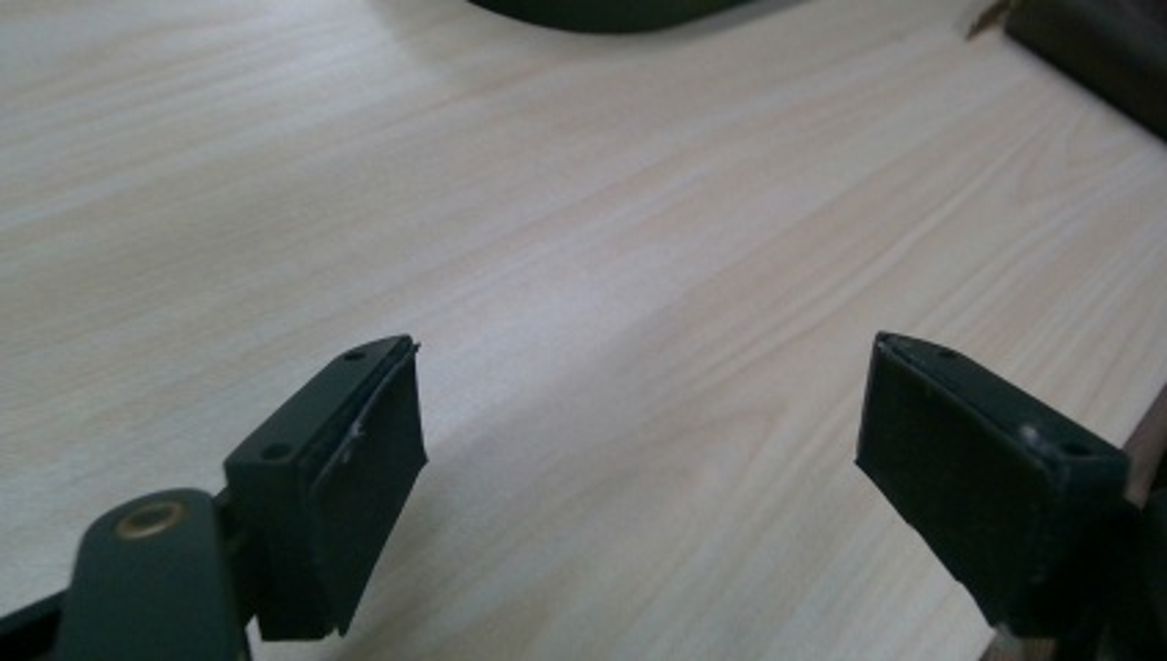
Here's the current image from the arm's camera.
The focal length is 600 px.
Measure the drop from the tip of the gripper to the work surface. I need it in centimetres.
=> ~2.9 centimetres.
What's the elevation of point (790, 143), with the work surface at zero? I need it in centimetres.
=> ~0.0 centimetres.
